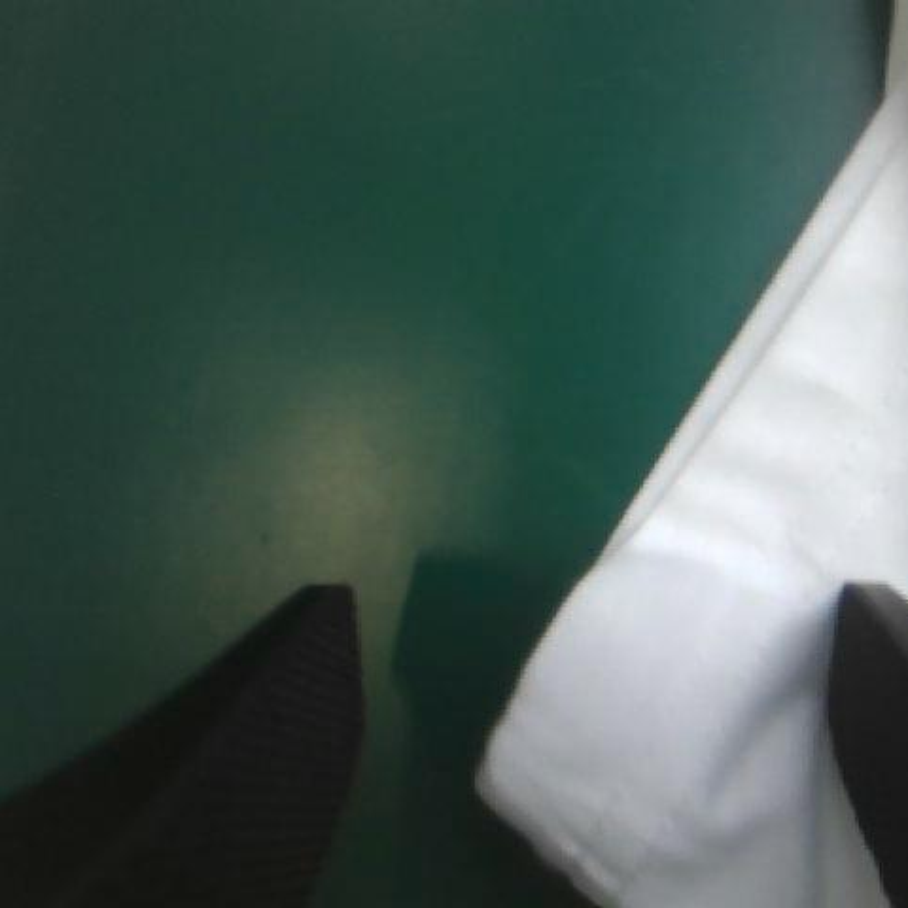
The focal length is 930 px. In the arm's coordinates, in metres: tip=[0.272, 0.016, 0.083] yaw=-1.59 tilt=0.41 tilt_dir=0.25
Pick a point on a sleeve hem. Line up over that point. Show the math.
Sleeve hem: pixel (623, 759)
Going straight down, the gripper lands at: (613, 640)
Offset right in the picture ≈ 0.001 m
Offset up in the picture ≈ -0.016 m
Picture right, in the arm's axes = (cos(yaw), sin(yaw)) = (cos(-1.59), sin(-1.59)) = (-0.019, -1.000)
Picture up, in the arm's axes = (-sin(yaw), cos(yaw)) = (1.000, -0.019)
Move = offset right × picture right + offset up × picture up = 0.001 × (-0.019, -1.000) + (-0.016) × (1.000, -0.019) = (-0.016, -0.001) m
Target = tip + move = (0.272, 0.016) + (-0.016, -0.001) = (0.256, 0.015) m
Length of the move = √((-0.016)² + (-0.001)²) = 0.016 m
Lined up before moving (within 0.02 m)? 0.016 < 0.02, so yes
